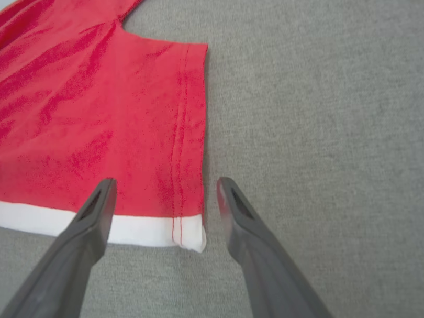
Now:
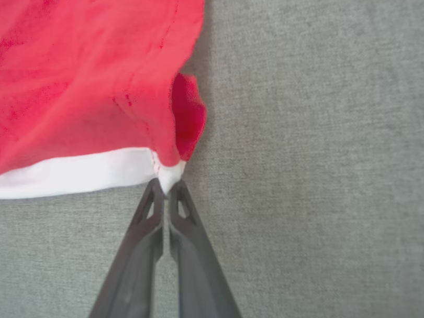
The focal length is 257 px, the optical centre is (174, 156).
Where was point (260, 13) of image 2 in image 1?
[242, 78]
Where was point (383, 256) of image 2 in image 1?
[328, 247]
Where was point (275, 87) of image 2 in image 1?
[252, 129]
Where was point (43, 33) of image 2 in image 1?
[88, 91]
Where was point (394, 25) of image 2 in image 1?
[333, 85]
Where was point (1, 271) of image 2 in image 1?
hidden
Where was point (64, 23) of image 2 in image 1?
[104, 83]
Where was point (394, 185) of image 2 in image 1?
[334, 196]
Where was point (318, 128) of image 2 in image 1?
[281, 158]
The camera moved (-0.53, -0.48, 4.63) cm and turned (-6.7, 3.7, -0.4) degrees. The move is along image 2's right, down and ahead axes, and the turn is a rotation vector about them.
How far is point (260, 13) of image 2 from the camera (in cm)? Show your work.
Same point in image 1: (242, 78)
Lens distortion: small
Without the rotation = (242, 78) rotated by (6.7, -3.7, 0.4) degrees = (228, 46)
Disparity in y = 46 − 13 = 33 px
Pixels from centre = 46 − 156 = -110 px
Depth = (focal length × move down − pixels from centre × move ahead) ÷ disparity = (257 × (-0.48) − (-110) × 4.63) ÷ 33 = (-123.36 − (-509.3)) ÷ 33 = 385.94 ÷ 33 = 11.7 cm
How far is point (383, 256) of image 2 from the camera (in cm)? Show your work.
Same point in image 1: (328, 247)
Lens distortion: too large to triangulate
Depth ≈ 8.5 cm
